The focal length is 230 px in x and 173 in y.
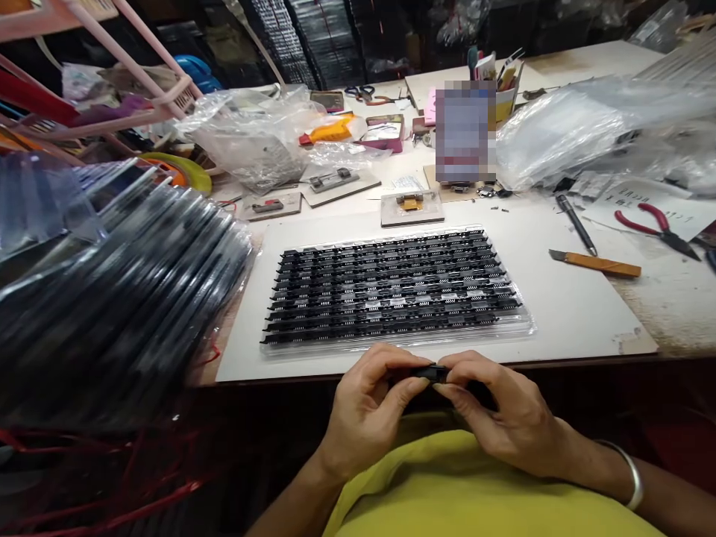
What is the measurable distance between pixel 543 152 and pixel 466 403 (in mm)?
467

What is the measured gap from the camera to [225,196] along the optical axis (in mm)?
569

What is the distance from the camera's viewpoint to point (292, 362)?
0.29m

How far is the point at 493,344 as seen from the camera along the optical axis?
24.5cm

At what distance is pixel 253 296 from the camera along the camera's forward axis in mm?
362

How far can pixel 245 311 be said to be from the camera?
1.171 ft

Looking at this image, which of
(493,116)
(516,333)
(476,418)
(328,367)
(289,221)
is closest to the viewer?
(476,418)

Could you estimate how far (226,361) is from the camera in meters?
0.32

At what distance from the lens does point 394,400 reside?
0.18m

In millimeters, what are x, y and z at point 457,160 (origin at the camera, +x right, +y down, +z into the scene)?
(186, -269, 407)

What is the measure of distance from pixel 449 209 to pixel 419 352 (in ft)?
0.99

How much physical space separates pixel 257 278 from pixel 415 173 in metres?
0.41

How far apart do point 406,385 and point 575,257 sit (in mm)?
300

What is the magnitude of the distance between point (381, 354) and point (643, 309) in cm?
31.3

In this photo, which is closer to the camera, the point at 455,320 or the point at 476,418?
the point at 476,418

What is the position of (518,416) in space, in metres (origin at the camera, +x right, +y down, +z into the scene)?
(0.106, 0.130, 0.139)

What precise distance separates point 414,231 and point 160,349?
371mm

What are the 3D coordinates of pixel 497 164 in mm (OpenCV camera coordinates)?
(251, -250, 382)

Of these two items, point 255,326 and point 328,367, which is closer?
point 328,367

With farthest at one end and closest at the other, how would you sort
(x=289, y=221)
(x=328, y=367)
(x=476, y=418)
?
(x=289, y=221) → (x=328, y=367) → (x=476, y=418)

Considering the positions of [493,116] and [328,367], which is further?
[493,116]

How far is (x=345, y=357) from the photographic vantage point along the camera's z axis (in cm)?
27.8

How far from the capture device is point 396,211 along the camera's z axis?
39.8 cm
